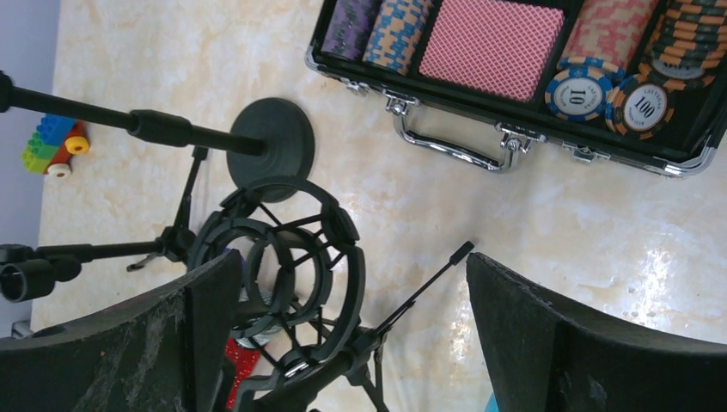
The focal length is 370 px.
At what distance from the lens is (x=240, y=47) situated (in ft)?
1.385

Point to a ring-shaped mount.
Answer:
(274, 274)

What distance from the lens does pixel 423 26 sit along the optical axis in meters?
0.293

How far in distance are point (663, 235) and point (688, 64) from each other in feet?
0.351

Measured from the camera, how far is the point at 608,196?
0.259 meters

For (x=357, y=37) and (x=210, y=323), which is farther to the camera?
(x=357, y=37)

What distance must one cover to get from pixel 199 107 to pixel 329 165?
20.4 cm

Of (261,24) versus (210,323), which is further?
(261,24)

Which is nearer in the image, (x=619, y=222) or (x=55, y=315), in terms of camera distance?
(x=619, y=222)

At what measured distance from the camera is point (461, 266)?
0.306 meters

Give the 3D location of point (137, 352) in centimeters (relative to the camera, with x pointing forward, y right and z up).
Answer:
(7.9, -4.8, -3.1)

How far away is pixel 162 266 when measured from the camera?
48.0 cm

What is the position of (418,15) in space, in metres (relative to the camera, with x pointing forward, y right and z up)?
(0.286, 0.043, 0.147)

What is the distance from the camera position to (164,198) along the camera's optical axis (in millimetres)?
481

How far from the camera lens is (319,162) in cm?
37.0

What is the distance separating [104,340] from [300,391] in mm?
165

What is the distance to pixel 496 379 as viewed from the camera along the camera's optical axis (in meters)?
0.117

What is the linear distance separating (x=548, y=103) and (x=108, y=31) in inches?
24.09
